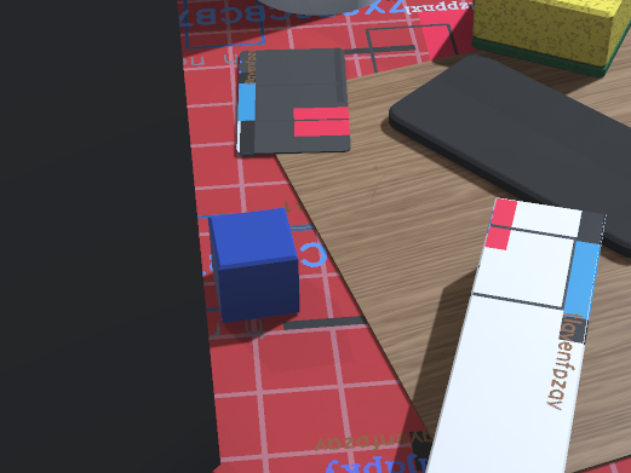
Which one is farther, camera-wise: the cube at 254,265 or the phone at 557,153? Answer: The phone.
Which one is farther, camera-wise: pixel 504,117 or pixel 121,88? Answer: Pixel 504,117.
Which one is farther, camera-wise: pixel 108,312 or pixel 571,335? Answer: Pixel 571,335.
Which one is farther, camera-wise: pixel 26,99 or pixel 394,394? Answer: Pixel 394,394.
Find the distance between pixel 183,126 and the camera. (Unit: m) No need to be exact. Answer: 0.41 m.
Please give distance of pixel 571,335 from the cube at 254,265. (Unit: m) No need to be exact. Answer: 0.13 m.
